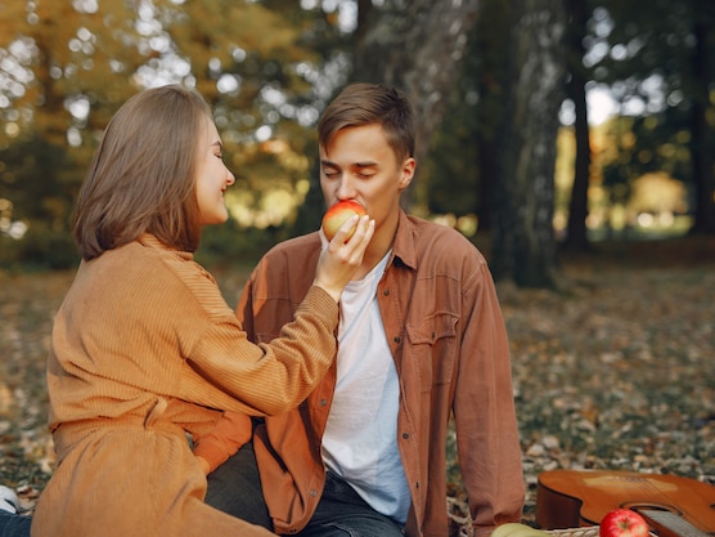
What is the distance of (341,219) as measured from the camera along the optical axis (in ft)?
9.61

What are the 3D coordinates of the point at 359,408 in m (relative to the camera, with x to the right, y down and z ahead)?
(0.01, 0.54, 3.07)

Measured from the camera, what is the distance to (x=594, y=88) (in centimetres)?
2489

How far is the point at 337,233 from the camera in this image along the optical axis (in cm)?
271

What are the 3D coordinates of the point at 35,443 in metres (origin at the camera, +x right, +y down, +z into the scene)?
(-2.21, 1.20, 5.40)

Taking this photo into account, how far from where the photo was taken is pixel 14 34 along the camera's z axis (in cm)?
1428

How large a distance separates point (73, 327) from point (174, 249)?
0.40 m

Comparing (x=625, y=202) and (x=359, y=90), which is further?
(x=625, y=202)

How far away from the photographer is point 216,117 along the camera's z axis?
2021cm

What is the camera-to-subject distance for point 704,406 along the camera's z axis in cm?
637

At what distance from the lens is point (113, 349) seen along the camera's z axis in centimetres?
233

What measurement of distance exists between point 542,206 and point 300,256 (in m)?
9.26

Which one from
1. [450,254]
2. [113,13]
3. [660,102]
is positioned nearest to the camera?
[450,254]

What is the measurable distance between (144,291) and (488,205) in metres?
22.5

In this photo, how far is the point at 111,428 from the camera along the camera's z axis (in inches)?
92.0

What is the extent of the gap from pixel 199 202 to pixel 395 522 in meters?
1.44

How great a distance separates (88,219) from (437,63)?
5.28 meters

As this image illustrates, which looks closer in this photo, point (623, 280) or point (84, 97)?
point (623, 280)

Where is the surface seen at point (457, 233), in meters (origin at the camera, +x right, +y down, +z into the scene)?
(0.40, -0.14, 3.14)

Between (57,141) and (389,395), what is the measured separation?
1747 cm

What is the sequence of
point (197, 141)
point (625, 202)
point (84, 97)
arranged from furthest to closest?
point (625, 202)
point (84, 97)
point (197, 141)

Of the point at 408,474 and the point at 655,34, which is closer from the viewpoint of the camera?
the point at 408,474

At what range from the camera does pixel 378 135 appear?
10.3 ft
